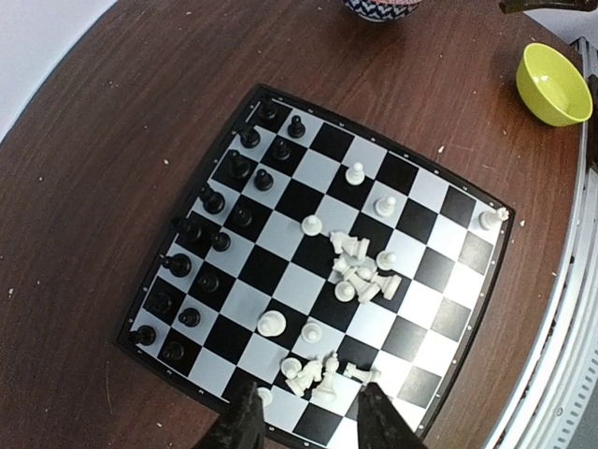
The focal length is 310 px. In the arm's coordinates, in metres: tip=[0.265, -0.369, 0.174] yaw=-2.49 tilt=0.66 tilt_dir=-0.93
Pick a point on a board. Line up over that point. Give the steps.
Board: pixel (414, 337)
Spot straight below the gripper: (308, 345)
Gap right in the image ~ 0.086 m
Gap up in the image ~ 0.005 m
Image right, in the arm's axes = (cos(yaw), sin(yaw)) = (cos(-2.49), sin(-2.49)) = (-0.795, -0.606)
Image up, in the arm's axes = (-sin(yaw), cos(yaw)) = (0.606, -0.795)
Move = gap right * image right + gap up * image up = 0.086 * (-0.795, -0.606) + 0.005 * (0.606, -0.795) = (-0.065, -0.056) m
New position = tip + move = (0.265, -0.369) + (-0.065, -0.056) = (0.200, -0.425) m
Distance to move = sqrt((-0.065)**2 + (-0.056)**2) = 0.086 m
Lined up before the move (within 0.02 m)? 0.086 >= 0.02, so no
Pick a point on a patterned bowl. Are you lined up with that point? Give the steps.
Patterned bowl: pixel (375, 11)
Spot straight below the gripper: (308, 345)
Gap right in the image ~ 0.070 m
Gap up in the image ~ 0.333 m
Image right, in the arm's axes = (cos(yaw), sin(yaw)) = (cos(-2.49), sin(-2.49)) = (-0.795, -0.606)
Image up, in the arm's axes = (-sin(yaw), cos(yaw)) = (0.606, -0.795)
Move = gap right * image right + gap up * image up = 0.070 * (-0.795, -0.606) + 0.333 * (0.606, -0.795) = (0.146, -0.307) m
New position = tip + move = (0.265, -0.369) + (0.146, -0.307) = (0.411, -0.676) m
Distance to move = sqrt(0.146**2 + (-0.307)**2) = 0.340 m
Lined up (within 0.02 m)? 0.340 >= 0.02, so no
